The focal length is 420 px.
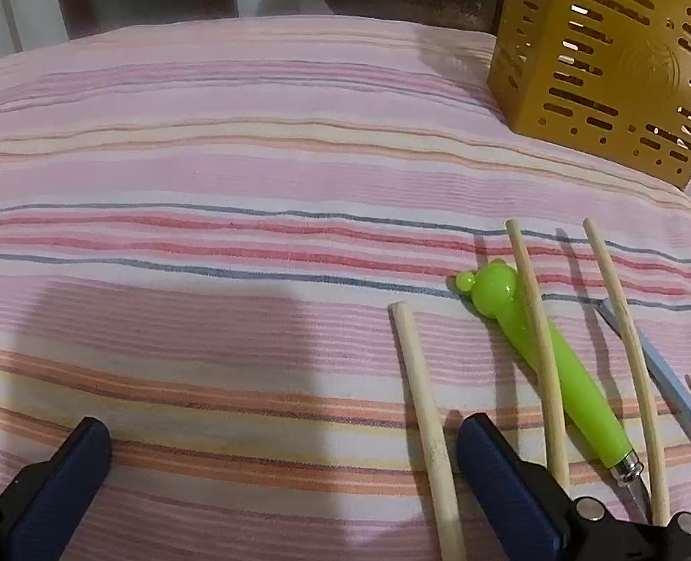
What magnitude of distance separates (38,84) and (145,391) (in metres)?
0.278

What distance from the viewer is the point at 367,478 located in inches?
3.86

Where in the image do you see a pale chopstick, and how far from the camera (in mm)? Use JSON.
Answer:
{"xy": [428, 443], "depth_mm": 105}

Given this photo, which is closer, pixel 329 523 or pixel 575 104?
pixel 329 523

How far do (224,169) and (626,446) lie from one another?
180mm

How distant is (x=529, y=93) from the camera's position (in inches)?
7.99

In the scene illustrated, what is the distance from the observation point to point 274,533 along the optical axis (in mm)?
86

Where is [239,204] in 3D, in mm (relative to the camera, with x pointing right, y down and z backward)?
(-40, -29, -155)

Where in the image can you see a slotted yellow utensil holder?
[613,57]

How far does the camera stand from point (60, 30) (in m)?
1.108

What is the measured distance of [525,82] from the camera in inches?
7.96

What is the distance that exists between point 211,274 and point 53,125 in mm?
163

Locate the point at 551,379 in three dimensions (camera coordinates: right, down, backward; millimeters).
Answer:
(58, 26, -104)

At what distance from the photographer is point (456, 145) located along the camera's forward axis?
0.642 feet

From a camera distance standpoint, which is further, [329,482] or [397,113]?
[397,113]

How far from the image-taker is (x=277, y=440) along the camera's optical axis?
0.335ft

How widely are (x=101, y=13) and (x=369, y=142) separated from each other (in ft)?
5.194

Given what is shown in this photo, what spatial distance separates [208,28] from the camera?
28.8 centimetres

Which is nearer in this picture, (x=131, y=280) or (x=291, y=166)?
(x=131, y=280)

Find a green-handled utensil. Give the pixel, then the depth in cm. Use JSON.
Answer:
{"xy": [586, 400], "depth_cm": 10.8}
